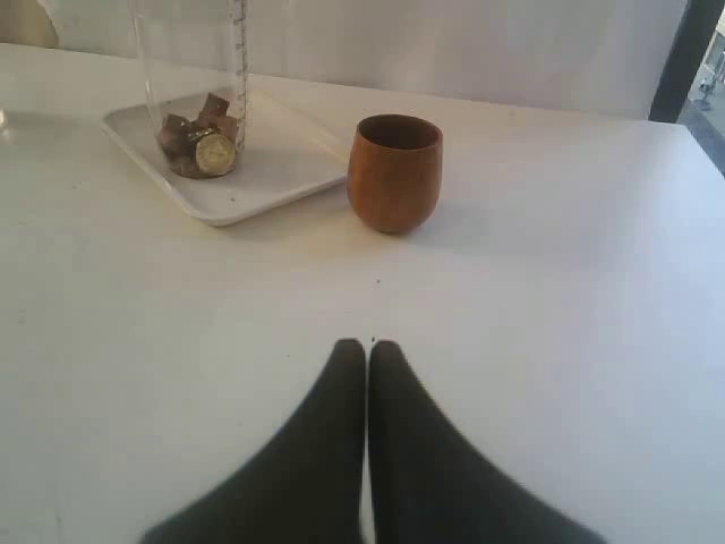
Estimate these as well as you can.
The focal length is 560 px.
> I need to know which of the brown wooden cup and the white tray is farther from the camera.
white tray
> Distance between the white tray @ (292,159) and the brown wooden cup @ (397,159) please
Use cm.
17.2
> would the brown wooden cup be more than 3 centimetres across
yes
